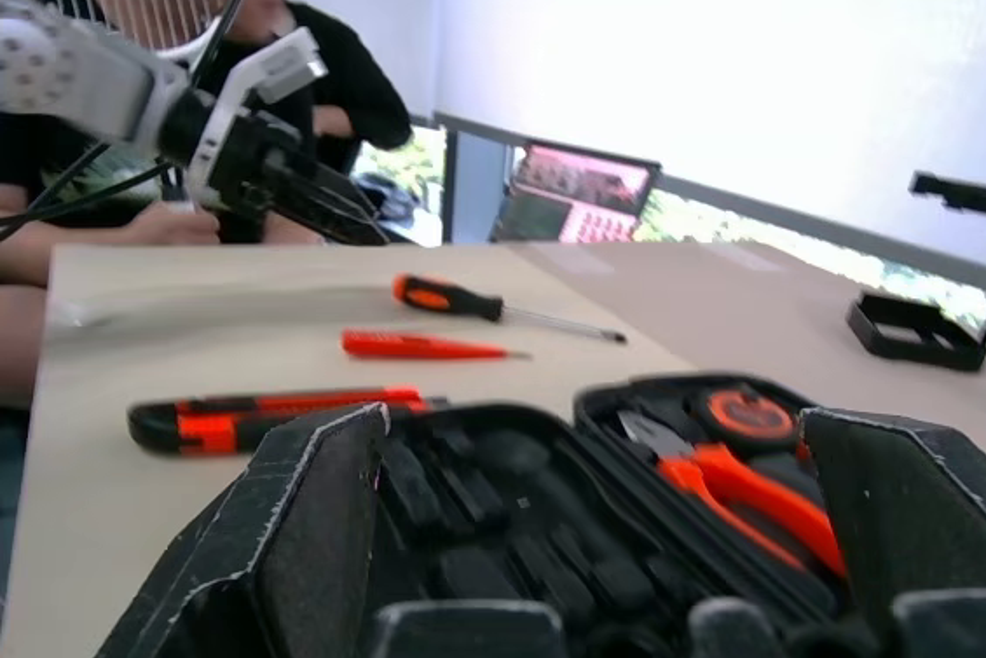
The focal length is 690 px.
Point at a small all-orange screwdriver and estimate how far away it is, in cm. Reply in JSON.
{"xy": [362, 344], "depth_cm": 42.3}
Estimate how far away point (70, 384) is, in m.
0.360
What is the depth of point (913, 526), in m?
0.074
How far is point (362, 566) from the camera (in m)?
0.085
